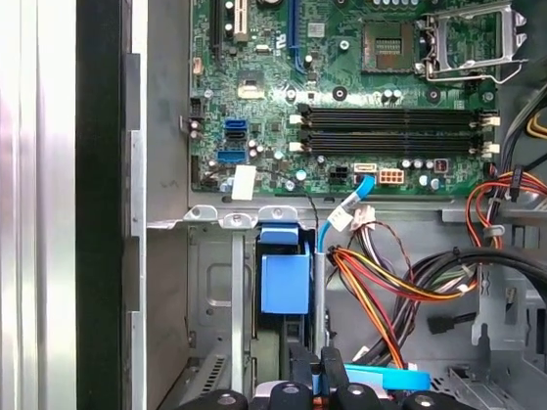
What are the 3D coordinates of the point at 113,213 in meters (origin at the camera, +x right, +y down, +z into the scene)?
(-0.066, 0.004, 0.162)

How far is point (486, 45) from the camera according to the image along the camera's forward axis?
0.31m

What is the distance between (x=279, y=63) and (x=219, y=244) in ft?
0.52

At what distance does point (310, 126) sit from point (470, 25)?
0.510 ft

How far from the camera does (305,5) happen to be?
31.8 cm

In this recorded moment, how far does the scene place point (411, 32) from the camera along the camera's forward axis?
31.2cm

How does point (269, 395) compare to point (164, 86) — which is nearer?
point (269, 395)

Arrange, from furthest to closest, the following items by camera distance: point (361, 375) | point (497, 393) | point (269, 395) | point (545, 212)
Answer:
1. point (497, 393)
2. point (545, 212)
3. point (361, 375)
4. point (269, 395)

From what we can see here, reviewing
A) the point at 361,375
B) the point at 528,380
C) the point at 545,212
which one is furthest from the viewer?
the point at 528,380

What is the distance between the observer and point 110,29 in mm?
161

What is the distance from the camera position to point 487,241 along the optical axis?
0.30 m

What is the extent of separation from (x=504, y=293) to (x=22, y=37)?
1.461 feet

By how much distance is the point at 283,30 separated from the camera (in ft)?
1.05

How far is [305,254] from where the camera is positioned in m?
0.18

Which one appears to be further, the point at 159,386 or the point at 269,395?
the point at 159,386

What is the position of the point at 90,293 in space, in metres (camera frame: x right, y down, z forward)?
(-0.076, 0.036, 0.161)

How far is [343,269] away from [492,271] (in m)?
0.11

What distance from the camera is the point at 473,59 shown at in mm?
310

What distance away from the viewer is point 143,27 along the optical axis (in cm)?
16.8

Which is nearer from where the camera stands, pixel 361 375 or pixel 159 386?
pixel 361 375

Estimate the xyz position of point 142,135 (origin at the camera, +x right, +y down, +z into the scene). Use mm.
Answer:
(-56, -30, 168)

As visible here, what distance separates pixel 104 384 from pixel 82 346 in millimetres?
18

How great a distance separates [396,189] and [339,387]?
8.79 inches
